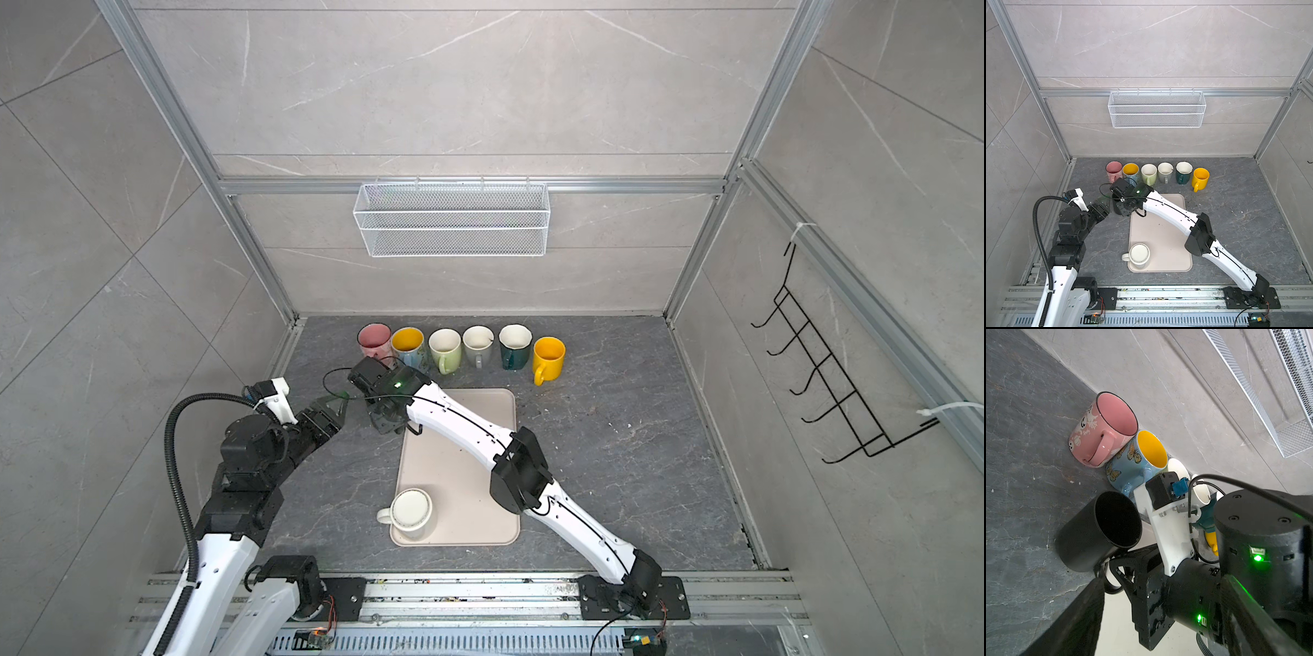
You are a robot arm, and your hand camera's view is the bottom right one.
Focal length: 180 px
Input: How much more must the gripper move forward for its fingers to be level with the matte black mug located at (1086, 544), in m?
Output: 0.121
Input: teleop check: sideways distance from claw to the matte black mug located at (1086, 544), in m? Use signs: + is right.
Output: -0.099
